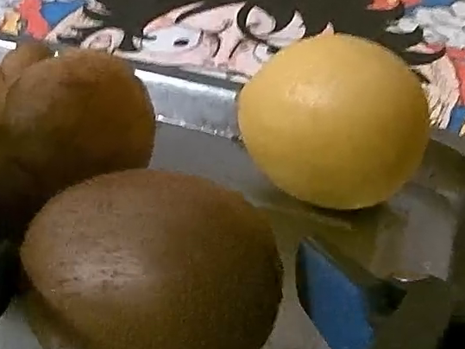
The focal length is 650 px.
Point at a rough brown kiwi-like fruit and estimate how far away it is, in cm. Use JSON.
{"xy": [154, 273], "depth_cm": 12.1}
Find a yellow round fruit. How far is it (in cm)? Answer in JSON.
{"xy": [331, 117], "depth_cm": 18.4}
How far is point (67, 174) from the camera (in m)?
0.178
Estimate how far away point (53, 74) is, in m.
0.189
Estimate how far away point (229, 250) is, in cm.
12.6
